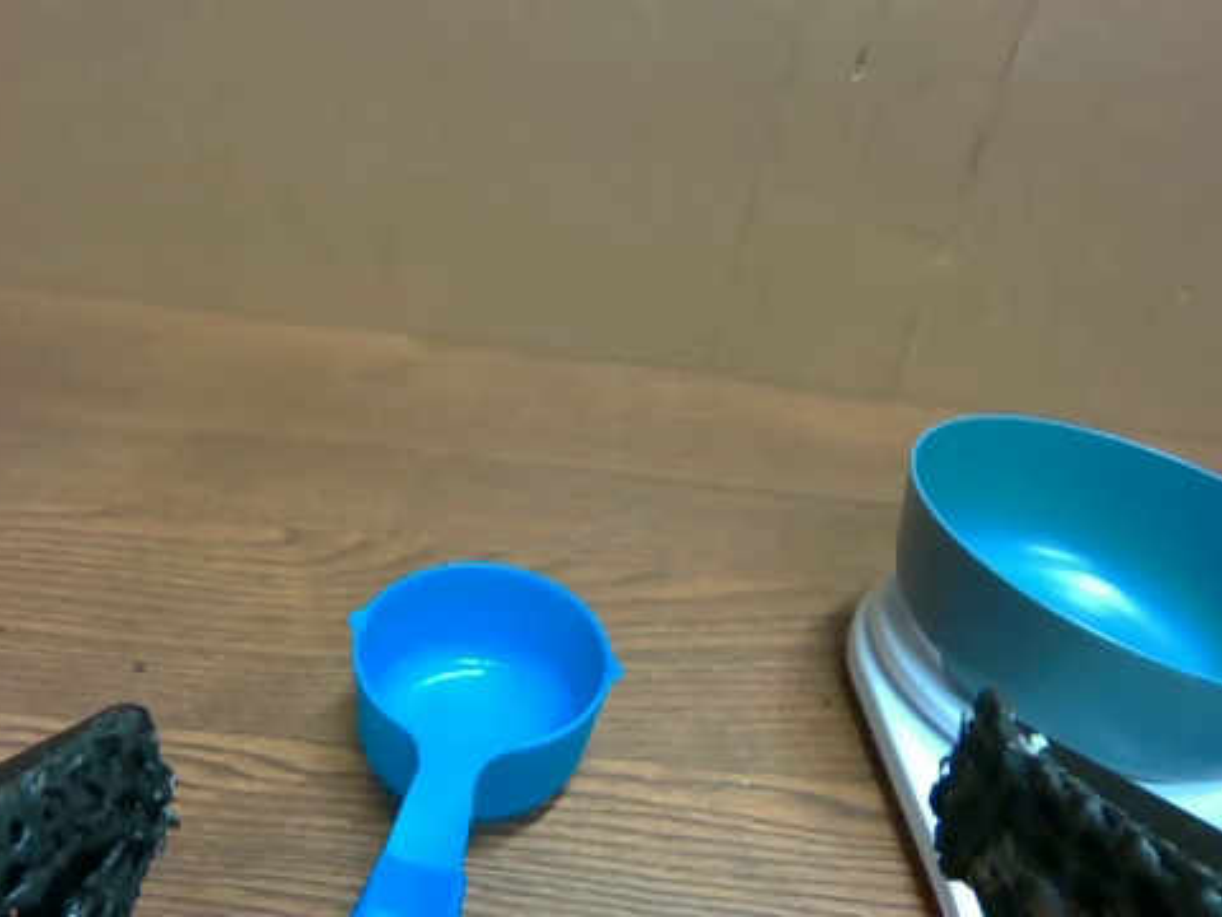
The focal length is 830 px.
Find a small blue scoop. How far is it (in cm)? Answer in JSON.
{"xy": [487, 671], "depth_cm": 31.8}
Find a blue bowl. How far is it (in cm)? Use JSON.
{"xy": [1162, 615], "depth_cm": 35.5}
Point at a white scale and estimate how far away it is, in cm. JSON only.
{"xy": [912, 699], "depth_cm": 31.6}
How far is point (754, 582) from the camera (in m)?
0.41
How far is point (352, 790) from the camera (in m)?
0.28
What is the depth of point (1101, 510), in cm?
37.2
